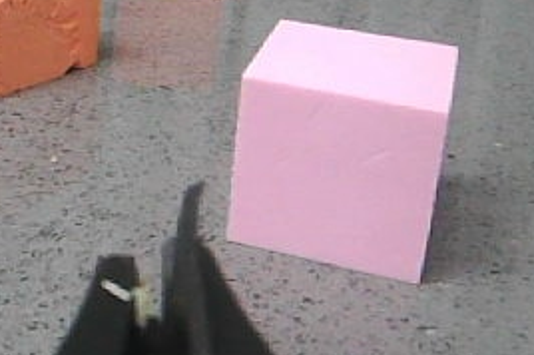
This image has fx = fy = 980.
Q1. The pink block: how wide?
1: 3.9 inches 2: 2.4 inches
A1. 2: 2.4 inches

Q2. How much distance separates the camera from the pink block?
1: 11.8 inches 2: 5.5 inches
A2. 1: 11.8 inches

